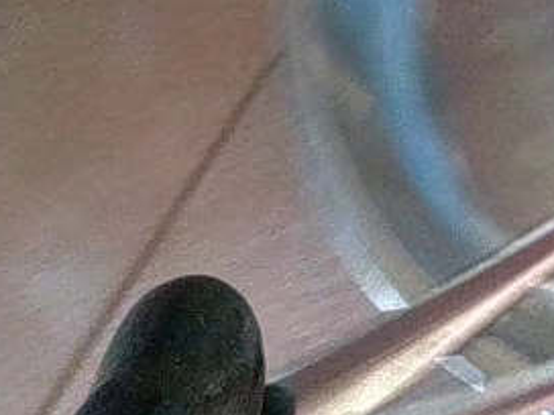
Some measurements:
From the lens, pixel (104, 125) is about 0.223 m away.
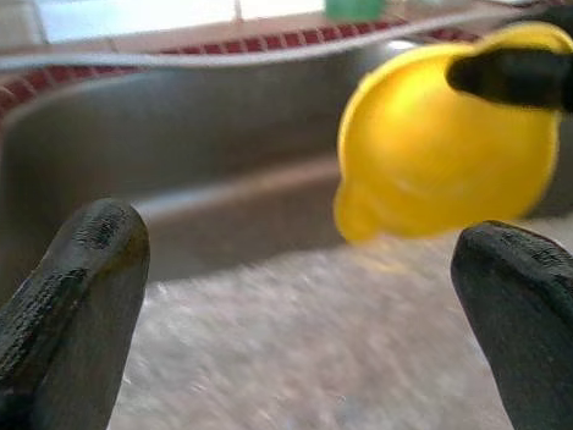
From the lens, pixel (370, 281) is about 0.147 m away.
